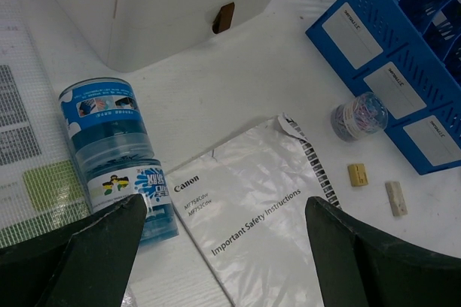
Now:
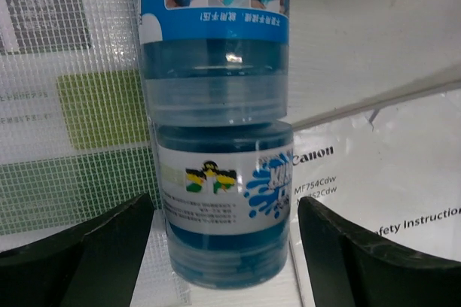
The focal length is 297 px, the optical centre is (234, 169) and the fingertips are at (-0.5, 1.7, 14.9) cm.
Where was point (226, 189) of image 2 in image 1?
[124, 187]
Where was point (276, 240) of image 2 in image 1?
[164, 215]
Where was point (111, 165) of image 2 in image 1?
[62, 216]
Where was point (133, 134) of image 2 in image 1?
[73, 194]
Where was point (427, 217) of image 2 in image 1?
[277, 204]
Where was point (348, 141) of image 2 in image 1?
[204, 170]
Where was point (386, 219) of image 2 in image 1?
[252, 212]
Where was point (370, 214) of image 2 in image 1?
[241, 210]
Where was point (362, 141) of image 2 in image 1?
[213, 168]
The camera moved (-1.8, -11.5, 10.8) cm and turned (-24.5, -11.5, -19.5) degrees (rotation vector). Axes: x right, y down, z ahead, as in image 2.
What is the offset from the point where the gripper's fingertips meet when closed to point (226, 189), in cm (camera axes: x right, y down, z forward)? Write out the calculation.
Same point in image 1: (124, 187)
Lens distortion: small
With the camera's turn undone = (124, 187) rotated by (24.5, 11.5, 19.5) degrees = (203, 29)
Parallax in y = 29 - 189 = -160 px
Pixels from centre = 29 - 169 = -140 px
Depth = (focal length * move down - pixels from centre * move ahead) / parallax = (297 * (-11.5) - (-140) * 10.8) / (-160) = (-3415.5 - (-1512)) / (-160) = -1903.5 / (-160) = 11.9 cm
Right of the camera = (x - centre x) * depth / focal length = (226 - 234) * 11.9 / 297 = -0.3 cm
Down from the camera = (y - centre y) * depth / focal length = (189 - 169) * 11.9 / 297 = 0.8 cm
Offset = (right, down, depth) - fingertips = (-0.3, 0.8, 11.9) - (-0.5, 1.7, 14.9) = (0.2, -0.9, -3.0) cm
Between the fingers? no
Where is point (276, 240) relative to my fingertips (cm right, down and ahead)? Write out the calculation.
Same point in image 1: (164, 215)
Lens distortion: small
With the camera's turn undone = (164, 215) rotated by (24.5, 11.5, 19.5) degrees = (234, 72)
Parallax in y = 72 - 240 = -168 px
Pixels from centre = 72 - 169 = -97 px
Depth = (focal length * move down - pixels from centre * move ahead) / parallax = (297 * (-11.5) - (-97) * 10.8) / (-168) = (-3415.5 - (-1047.6)) / (-168) = -2367.9 / (-168) = 14.1 cm
Right of the camera = (x - centre x) * depth / focal length = (276 - 234) * 14.1 / 297 = 2.0 cm
Down from the camera = (y - centre y) * depth / focal length = (240 - 169) * 14.1 / 297 = 3.4 cm
Offset = (right, down, depth) - fingertips = (2.0, 3.4, 14.1) - (-0.5, 1.7, 14.9) = (2.5, 1.7, -0.8) cm
Between the fingers? maybe
